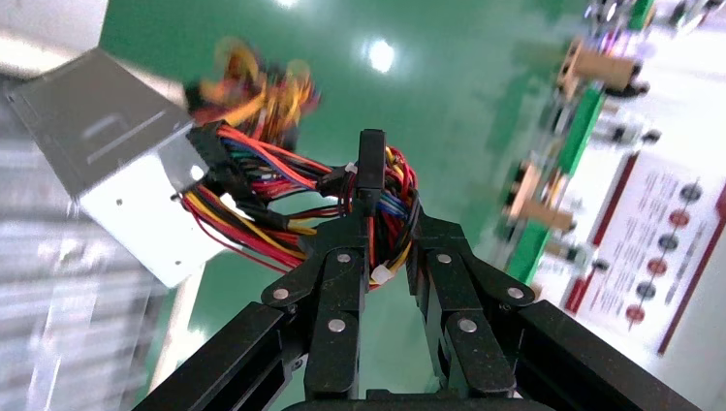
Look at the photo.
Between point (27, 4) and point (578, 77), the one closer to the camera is point (27, 4).
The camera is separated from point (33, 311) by 0.49 m.
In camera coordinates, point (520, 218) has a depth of 4.32 m.
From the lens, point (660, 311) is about 4.70 m away.
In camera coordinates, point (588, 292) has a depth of 4.95 m.
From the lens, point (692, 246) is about 4.58 m away.
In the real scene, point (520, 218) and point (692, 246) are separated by 2.02 m, point to point.
